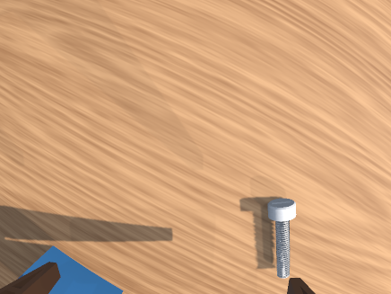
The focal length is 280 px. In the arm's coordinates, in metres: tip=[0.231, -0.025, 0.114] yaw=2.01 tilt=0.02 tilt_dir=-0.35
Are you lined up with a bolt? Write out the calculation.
Bolt: at (281, 215)
Spot straight below the gripper: (182, 232)
Error right in the picture ≈ 0.041 m
Error up in the picture ≈ 0.014 m
Picture right, in the arm's axes = (cos(yaw), sin(yaw)) = (cos(2.01), sin(2.01)) = (-0.425, 0.905)
Picture up, in the arm's axes = (-sin(yaw), cos(yaw)) = (-0.905, -0.425)
Move = error right × picture right + error up × picture up = 0.041 × (-0.425, 0.905) + 0.014 × (-0.905, -0.425) = (-0.030, 0.031) m
Target = tip + move = (0.231, -0.025) + (-0.030, 0.031) = (0.201, 0.006) m
Distance to move = √((-0.030)² + 0.031²) = 0.043 m
Lined up (within 0.02 m)? 0.043 ≥ 0.02, so no
